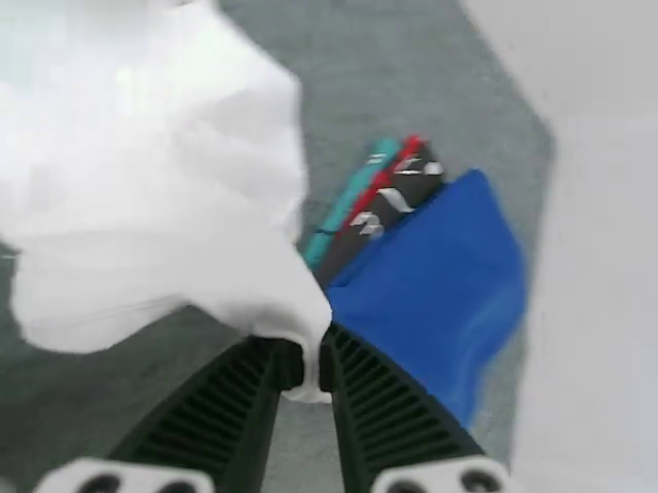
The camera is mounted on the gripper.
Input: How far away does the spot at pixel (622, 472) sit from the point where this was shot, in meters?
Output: Approximately 0.419m
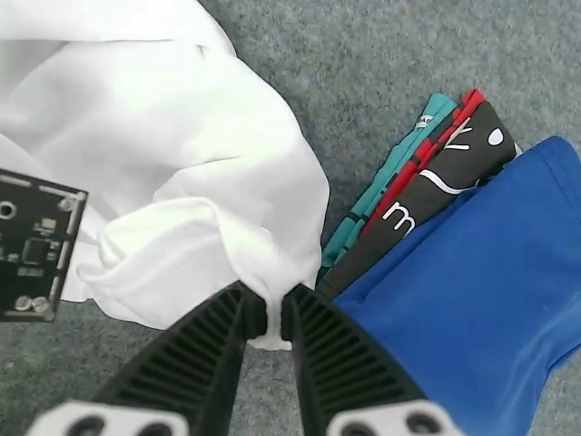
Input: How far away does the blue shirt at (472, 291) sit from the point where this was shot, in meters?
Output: Approximately 0.221m
